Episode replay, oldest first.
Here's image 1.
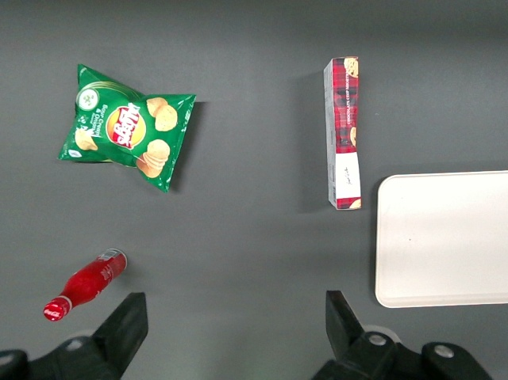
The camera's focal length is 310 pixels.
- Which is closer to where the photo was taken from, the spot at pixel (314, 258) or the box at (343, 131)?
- The box at (343, 131)
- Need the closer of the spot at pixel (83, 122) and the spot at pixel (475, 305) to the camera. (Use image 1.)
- The spot at pixel (83, 122)
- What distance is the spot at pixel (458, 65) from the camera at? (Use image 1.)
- 549 mm
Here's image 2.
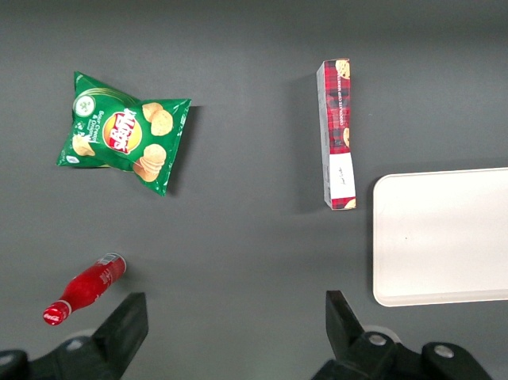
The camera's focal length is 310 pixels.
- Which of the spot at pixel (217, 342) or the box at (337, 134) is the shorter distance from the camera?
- The box at (337, 134)
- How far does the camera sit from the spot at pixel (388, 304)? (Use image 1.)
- 612 mm
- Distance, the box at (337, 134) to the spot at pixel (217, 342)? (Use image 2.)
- 475 mm
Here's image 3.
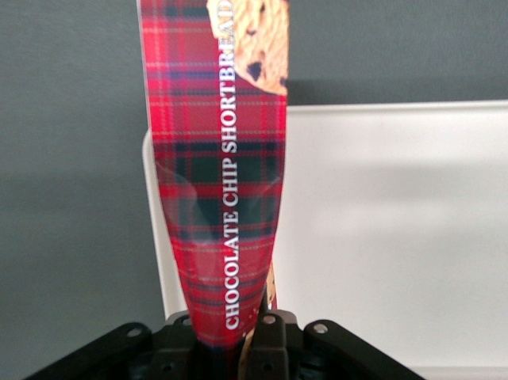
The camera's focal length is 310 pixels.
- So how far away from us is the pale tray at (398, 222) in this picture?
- 263 mm
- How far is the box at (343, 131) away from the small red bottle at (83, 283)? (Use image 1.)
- 459 mm
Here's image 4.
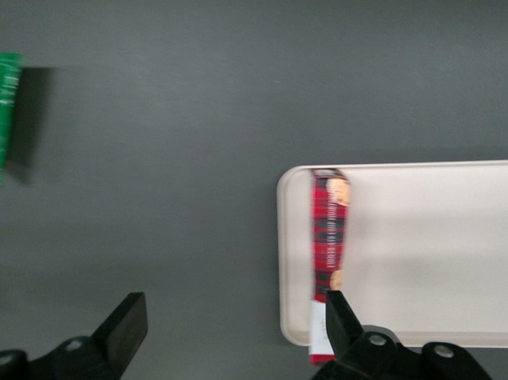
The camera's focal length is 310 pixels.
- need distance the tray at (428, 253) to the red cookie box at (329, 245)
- 149 mm
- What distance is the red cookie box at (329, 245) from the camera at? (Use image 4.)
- 369 mm
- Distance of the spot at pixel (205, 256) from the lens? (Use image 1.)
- 601 mm
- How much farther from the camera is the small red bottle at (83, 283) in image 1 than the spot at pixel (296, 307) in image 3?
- 172 mm
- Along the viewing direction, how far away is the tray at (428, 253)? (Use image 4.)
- 407 mm
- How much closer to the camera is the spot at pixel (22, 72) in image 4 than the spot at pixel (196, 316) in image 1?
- 217 mm
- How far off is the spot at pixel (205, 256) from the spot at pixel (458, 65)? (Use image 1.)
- 583 mm
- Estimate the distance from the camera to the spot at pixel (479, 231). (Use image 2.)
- 598 mm
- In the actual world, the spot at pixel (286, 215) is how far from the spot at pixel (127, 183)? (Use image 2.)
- 309 mm
